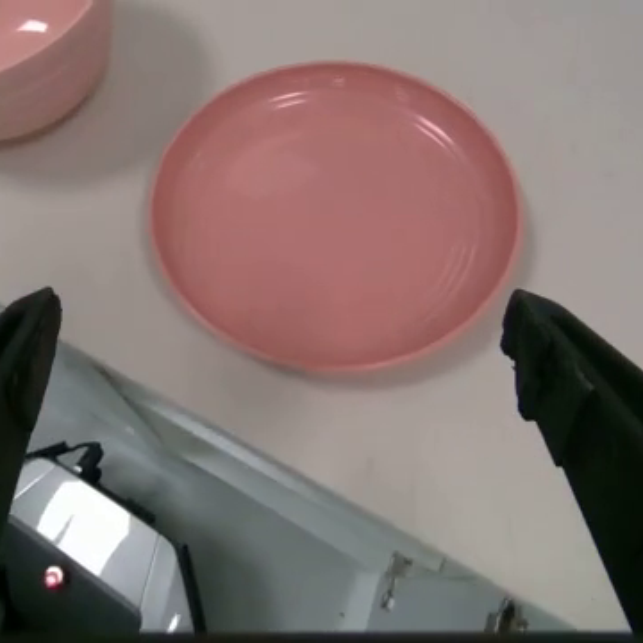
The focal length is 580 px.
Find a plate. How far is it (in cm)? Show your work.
Location: (336, 213)
Edge pixels: (150, 217), (522, 217)
Size in the image = 522 − 150 = 372 px
Real size ≈ 17.1 cm
Depth = focal length × real size ÷ size in the image = 580 × 17.1 ÷ 372 = 26.7 cm
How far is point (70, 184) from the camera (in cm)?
30.7
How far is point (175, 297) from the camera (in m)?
0.277
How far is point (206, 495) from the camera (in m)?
0.967
